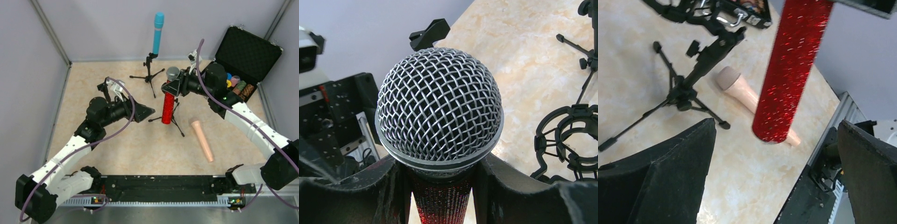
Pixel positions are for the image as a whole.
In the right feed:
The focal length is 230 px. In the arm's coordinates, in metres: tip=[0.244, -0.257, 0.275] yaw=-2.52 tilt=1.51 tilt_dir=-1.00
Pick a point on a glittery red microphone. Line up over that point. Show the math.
Glittery red microphone: at (790, 58)
Where the gripper would land: (654, 195)
Offset right in the picture ≈ 0.012 m
Offset up in the picture ≈ 0.063 m
Picture right, in the arm's axes = (cos(yaw), sin(yaw)) = (cos(-2.52), sin(-2.52)) = (-0.813, -0.582)
Picture up, in the arm's axes = (-sin(yaw), cos(yaw)) = (0.582, -0.813)
Move = offset right × picture right + offset up × picture up = 0.012 × (-0.813, -0.582) + 0.063 × (0.582, -0.813) = (0.027, -0.058) m
Target = tip + move = (0.244, -0.257) + (0.027, -0.058) = (0.271, -0.315) m
Length of the move = √(0.027² + (-0.058)²) = 0.064 m
Lined up before moving (within 0.02 m)? 0.064 ≥ 0.02, so no
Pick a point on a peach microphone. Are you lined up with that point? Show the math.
Peach microphone: at (740, 89)
Where the gripper would land: (654, 195)
Offset right in the picture ≈ 0.093 m
Offset up in the picture ≈ 0.202 m
Picture right, in the arm's axes = (cos(yaw), sin(yaw)) = (cos(-2.52), sin(-2.52)) = (-0.813, -0.582)
Picture up, in the arm's axes = (-sin(yaw), cos(yaw)) = (0.582, -0.813)
Move = offset right × picture right + offset up × picture up = 0.093 × (-0.813, -0.582) + 0.202 × (0.582, -0.813) = (0.042, -0.218) m
Target = tip + move = (0.244, -0.257) + (0.042, -0.218) = (0.286, -0.475) m
Length of the move = √(0.042² + (-0.218)²) = 0.222 m
Lined up (within 0.02 m)? 0.222 ≥ 0.02, so no
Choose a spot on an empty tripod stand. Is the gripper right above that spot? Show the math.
Empty tripod stand: at (683, 91)
Where the gripper would land: (654, 195)
Offset right in the picture ≈ -0.017 m, ignoring height (the point only appears right of the landing spot because of the viewpoint)
Offset up in the picture ≈ 0.125 m
Picture right, in the arm's axes = (cos(yaw), sin(yaw)) = (cos(-2.52), sin(-2.52)) = (-0.813, -0.582)
Picture up, in the arm's axes = (-sin(yaw), cos(yaw)) = (0.582, -0.813)
Move = offset right × picture right + offset up × picture up = -0.017 × (-0.813, -0.582) + 0.125 × (0.582, -0.813) = (0.087, -0.092) m
Target = tip + move = (0.244, -0.257) + (0.087, -0.092) = (0.331, -0.349) m
Length of the move = √(0.087² + (-0.092)²) = 0.127 m
Lined up (within 0.02 m)? 0.127 ≥ 0.02, so no
